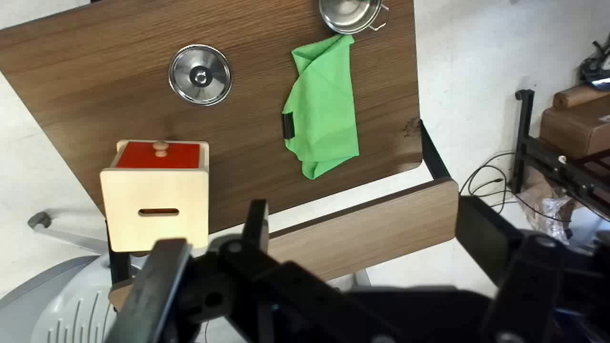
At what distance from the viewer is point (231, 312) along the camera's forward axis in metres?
0.114

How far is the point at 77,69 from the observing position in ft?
1.732

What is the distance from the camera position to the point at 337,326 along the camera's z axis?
7.9cm

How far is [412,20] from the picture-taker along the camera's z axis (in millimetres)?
578

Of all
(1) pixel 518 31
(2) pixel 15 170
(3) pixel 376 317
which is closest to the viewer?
(3) pixel 376 317

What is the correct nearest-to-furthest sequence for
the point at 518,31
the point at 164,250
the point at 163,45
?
the point at 164,250, the point at 163,45, the point at 518,31

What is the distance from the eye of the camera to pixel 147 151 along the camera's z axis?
22.37 inches

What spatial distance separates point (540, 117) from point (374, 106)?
4.261 feet

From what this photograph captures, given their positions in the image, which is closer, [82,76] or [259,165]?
[82,76]

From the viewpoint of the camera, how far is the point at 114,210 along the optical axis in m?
0.525

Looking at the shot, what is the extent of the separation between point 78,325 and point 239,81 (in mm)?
817

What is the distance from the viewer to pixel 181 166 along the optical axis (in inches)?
21.16

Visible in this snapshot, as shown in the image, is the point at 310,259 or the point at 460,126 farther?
the point at 460,126

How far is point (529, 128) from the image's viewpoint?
1544mm

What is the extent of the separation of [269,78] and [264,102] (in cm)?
4.3

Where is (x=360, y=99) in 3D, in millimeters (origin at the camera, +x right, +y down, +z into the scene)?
(98, -132, 630)

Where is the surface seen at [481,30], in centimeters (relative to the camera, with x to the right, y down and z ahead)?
(66.0, -53.4, 131.4)

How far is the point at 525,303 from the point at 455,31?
1424 mm

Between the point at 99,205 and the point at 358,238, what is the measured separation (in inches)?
18.69

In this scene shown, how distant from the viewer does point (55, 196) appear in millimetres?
1278

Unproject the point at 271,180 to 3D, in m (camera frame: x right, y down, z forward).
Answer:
(-0.066, 0.015, 0.685)

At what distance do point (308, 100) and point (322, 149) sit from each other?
0.095m
